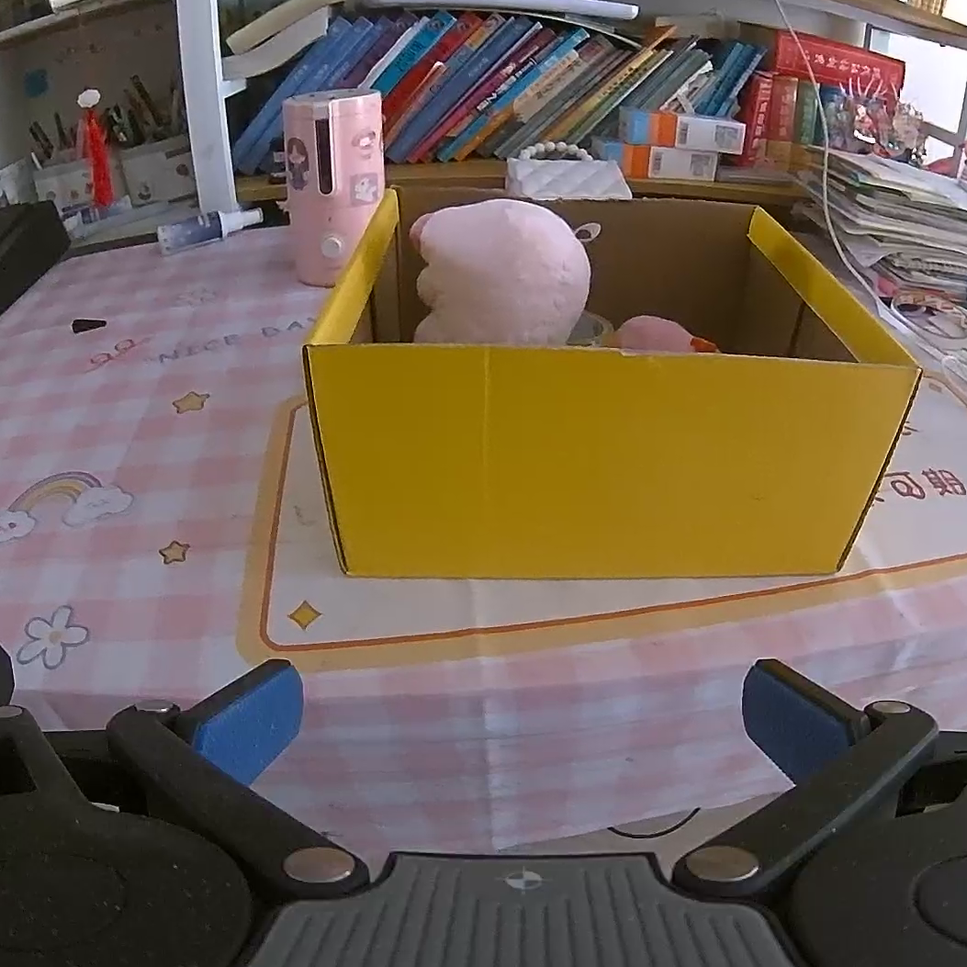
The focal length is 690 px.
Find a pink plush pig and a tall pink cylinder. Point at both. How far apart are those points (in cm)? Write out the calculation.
Pink plush pig: pixel (505, 275), depth: about 29.4 cm
Tall pink cylinder: pixel (331, 130), depth: about 45.9 cm
Offset in the image plane: about 23.0 cm
Depth offset = 45.9 - 29.4 = 16.5 cm
Distance = sqrt(offset in the image plane^2 + depth offset^2) = sqrt(23.0^2 + 16.5^2) = 28.3 cm
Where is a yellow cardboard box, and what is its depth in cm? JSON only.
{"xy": [745, 458], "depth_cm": 26.4}
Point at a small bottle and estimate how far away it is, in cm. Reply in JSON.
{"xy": [209, 226], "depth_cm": 63.5}
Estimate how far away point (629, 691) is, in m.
0.277
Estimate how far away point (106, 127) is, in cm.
71.3
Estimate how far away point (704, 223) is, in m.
0.402
